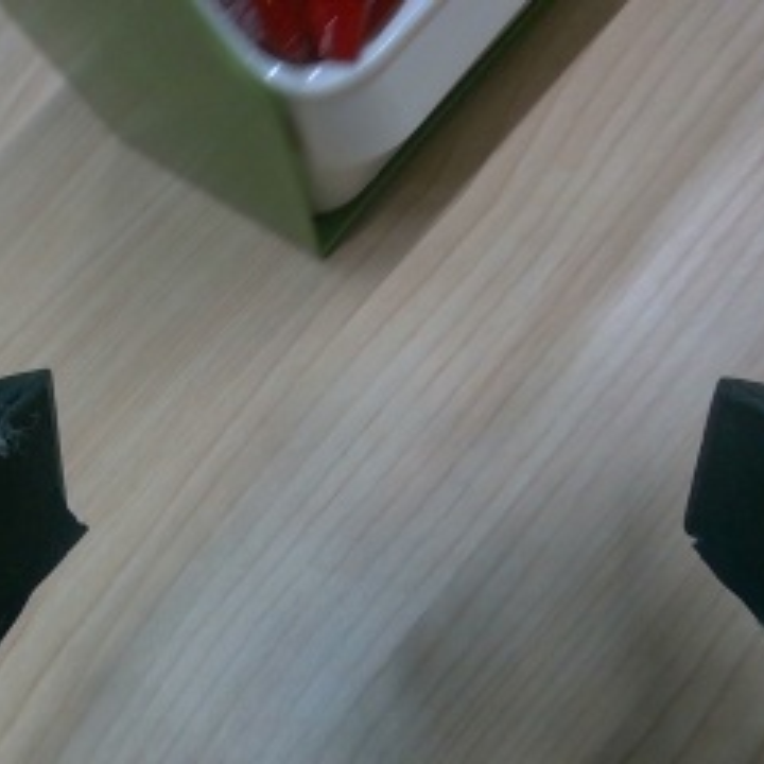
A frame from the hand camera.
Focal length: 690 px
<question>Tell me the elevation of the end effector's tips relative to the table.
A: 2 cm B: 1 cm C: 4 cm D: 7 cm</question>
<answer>C</answer>
